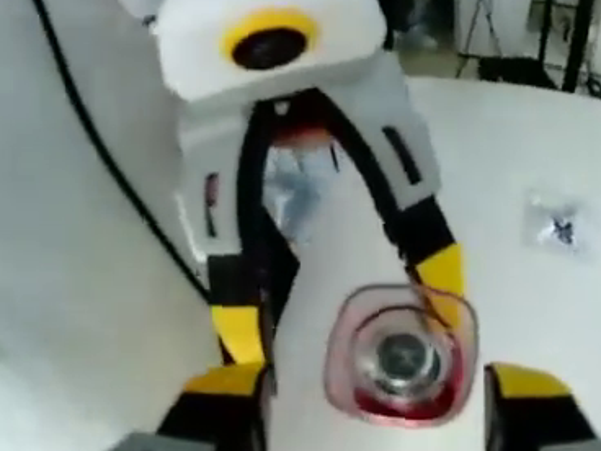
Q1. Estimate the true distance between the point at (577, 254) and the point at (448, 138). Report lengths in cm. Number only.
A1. 18.2

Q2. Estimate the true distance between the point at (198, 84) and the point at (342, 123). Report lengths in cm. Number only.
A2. 6.2

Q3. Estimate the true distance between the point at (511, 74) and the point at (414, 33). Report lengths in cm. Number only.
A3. 74.3

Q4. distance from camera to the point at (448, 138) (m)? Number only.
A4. 0.331

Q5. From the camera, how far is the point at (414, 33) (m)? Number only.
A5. 1.803

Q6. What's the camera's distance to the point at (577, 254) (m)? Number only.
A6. 0.216

